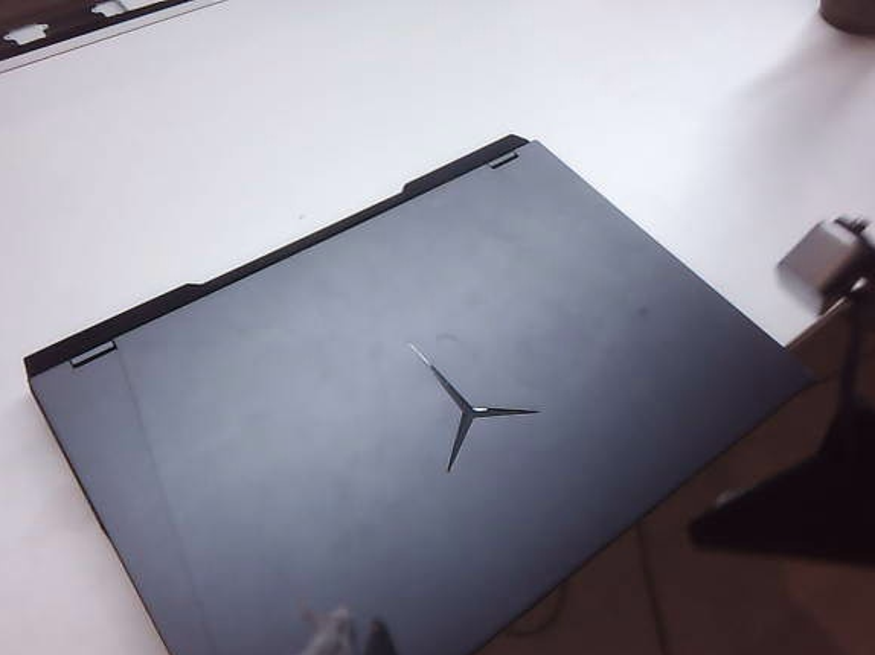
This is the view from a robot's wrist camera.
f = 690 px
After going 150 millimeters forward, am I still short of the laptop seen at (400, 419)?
Yes.
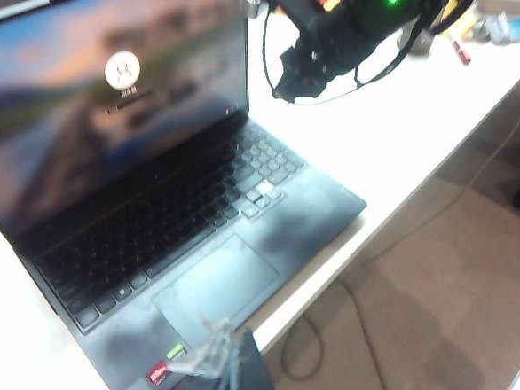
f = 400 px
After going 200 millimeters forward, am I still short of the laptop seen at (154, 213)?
Yes.
